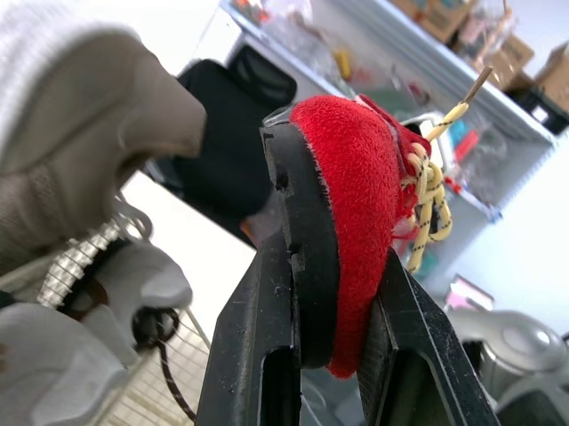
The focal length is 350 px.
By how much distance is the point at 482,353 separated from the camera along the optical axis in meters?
0.319

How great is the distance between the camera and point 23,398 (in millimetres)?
133

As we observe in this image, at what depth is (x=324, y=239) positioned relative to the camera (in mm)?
65

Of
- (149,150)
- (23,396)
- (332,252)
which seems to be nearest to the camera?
(332,252)

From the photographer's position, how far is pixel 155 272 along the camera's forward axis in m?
0.229

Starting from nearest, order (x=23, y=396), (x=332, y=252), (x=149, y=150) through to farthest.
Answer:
(x=332, y=252)
(x=23, y=396)
(x=149, y=150)

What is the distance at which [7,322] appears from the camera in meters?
0.142

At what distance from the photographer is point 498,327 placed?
33.0 centimetres

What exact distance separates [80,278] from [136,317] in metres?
0.042

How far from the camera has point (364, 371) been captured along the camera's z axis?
70 mm

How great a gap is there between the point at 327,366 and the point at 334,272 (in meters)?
0.023

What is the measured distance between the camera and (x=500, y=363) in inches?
11.95

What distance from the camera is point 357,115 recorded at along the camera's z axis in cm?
7.6

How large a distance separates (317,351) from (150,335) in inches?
7.51

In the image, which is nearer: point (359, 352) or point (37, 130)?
point (359, 352)

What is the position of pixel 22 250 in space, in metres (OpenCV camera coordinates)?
(-0.138, 0.021, 0.181)

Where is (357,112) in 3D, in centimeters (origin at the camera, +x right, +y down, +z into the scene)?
(1.6, -2.2, 7.7)

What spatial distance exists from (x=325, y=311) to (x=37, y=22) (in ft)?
0.618

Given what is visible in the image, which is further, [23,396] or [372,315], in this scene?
[23,396]

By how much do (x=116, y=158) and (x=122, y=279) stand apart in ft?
0.264

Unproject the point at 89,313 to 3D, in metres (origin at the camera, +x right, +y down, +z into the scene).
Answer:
(-0.117, 0.061, 0.205)

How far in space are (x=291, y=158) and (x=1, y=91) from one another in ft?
0.555
